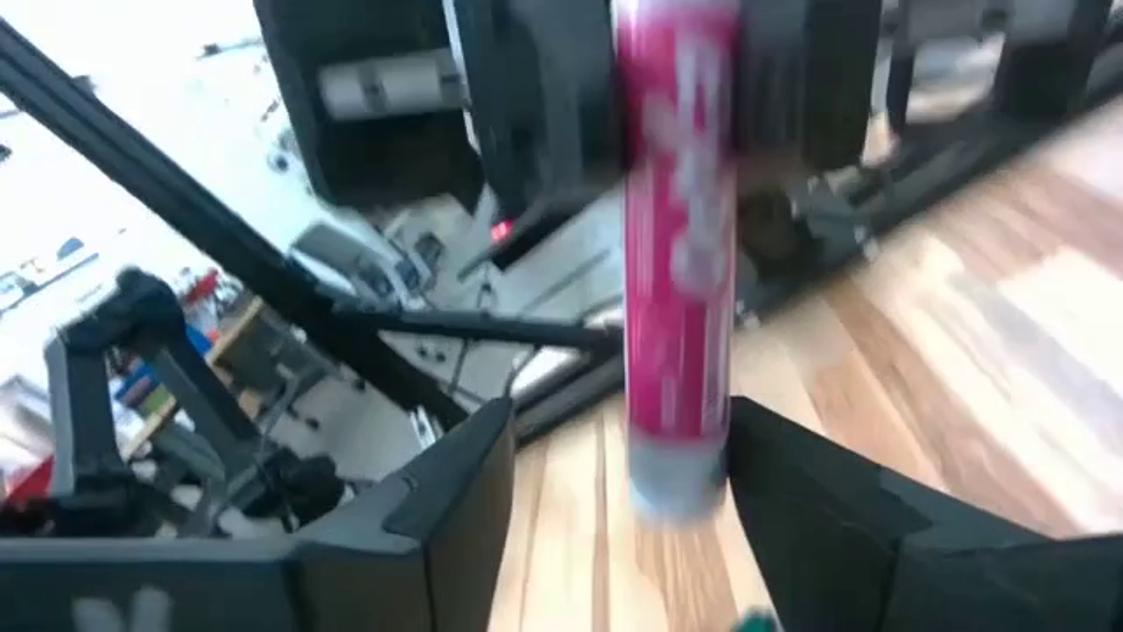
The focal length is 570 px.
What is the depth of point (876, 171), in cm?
48.2
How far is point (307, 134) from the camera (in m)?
0.136
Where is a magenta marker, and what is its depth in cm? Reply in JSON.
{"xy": [676, 34], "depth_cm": 6.6}
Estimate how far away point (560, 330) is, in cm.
51.6
